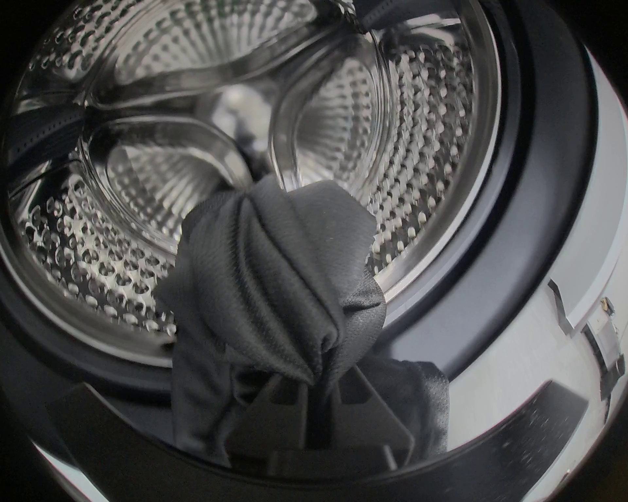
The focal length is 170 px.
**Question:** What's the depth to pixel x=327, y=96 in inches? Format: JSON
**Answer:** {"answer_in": 7.9}

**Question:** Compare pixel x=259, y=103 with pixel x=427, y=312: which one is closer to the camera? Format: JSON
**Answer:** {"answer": "pixel x=427, y=312"}

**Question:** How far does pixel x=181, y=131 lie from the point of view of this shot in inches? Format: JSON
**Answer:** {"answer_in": 5.7}

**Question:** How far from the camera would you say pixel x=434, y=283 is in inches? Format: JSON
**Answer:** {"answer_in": 4.4}

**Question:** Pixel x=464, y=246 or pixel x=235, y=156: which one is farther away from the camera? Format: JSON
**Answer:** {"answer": "pixel x=235, y=156"}

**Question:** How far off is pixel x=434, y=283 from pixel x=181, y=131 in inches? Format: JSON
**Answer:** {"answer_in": 12.0}

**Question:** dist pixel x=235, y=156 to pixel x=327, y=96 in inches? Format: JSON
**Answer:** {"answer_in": 6.5}

